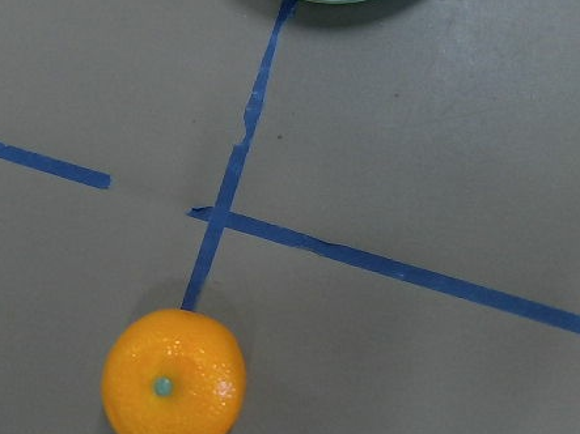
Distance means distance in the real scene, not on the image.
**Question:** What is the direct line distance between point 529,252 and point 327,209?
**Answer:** 116 mm

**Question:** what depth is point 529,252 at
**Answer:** 346 mm

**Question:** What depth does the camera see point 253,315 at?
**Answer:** 353 mm

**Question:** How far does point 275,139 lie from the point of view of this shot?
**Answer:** 367 mm

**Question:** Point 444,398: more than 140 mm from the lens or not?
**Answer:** yes

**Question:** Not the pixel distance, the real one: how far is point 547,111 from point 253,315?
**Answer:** 208 mm

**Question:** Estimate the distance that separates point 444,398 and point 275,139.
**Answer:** 177 mm

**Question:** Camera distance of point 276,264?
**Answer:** 356 mm

